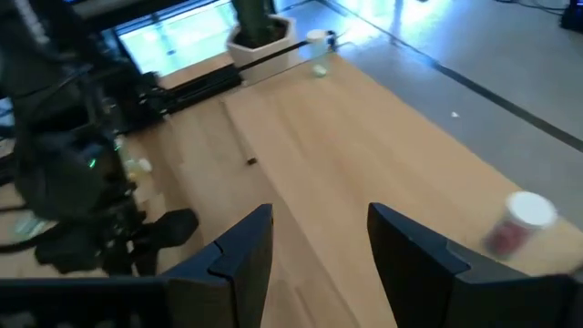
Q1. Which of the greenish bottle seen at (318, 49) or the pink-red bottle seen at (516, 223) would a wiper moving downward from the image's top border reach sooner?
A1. the greenish bottle

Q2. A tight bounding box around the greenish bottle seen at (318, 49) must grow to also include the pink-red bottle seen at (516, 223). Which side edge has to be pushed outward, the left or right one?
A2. right

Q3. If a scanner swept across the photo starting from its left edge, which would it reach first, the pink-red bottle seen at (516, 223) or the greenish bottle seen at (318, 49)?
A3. the greenish bottle

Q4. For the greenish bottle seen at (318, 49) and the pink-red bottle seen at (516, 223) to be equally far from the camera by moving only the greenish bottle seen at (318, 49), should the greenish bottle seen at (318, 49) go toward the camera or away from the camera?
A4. toward the camera

